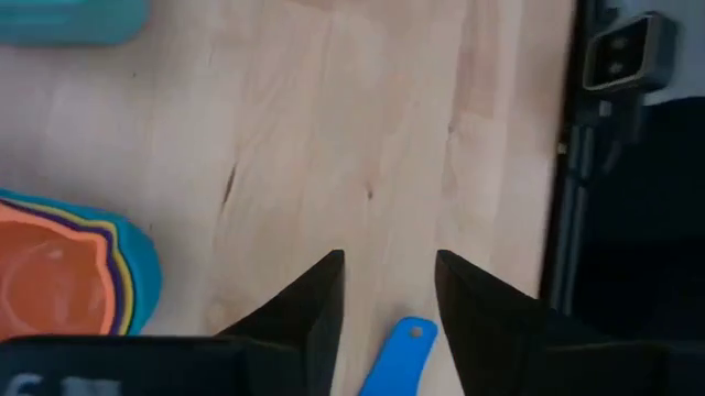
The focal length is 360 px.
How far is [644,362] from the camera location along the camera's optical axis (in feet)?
0.12

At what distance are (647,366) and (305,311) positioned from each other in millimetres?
50

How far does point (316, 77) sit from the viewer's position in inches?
9.05

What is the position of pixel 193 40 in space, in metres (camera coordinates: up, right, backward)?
(0.096, -0.097, -0.211)

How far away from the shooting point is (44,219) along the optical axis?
0.14 m

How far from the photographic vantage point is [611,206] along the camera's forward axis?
0.30 metres

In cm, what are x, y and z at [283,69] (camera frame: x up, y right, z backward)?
(8.3, -4.5, -22.4)

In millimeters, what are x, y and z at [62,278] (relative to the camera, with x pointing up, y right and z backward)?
(-32, -123, -148)

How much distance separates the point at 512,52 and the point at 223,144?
22.1cm

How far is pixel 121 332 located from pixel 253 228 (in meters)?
0.09

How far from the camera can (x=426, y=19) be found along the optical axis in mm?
250

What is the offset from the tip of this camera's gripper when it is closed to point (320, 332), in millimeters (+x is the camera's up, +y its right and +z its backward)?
(-6, -17, 40)

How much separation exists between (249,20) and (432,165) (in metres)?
0.15

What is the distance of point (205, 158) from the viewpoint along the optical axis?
212mm

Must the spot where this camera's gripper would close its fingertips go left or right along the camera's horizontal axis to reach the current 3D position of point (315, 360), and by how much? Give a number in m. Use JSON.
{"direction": "left", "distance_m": 0.018}

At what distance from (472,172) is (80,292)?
236 mm

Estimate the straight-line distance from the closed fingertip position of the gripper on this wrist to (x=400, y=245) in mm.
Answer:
137

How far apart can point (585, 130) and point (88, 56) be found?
33.9 centimetres

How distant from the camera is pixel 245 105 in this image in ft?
0.72

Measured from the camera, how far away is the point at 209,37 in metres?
0.21

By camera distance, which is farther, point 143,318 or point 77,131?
point 77,131

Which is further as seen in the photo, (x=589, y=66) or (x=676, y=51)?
(x=589, y=66)

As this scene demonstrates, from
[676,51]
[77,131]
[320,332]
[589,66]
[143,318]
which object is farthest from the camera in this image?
[589,66]

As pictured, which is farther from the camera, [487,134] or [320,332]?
[487,134]

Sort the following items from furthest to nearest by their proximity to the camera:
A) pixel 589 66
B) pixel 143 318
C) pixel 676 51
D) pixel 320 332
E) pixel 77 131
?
pixel 589 66
pixel 676 51
pixel 77 131
pixel 143 318
pixel 320 332

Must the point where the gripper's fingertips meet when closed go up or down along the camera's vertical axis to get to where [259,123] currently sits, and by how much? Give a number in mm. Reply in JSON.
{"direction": "up", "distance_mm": 67}

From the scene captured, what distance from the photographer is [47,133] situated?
19.1 centimetres
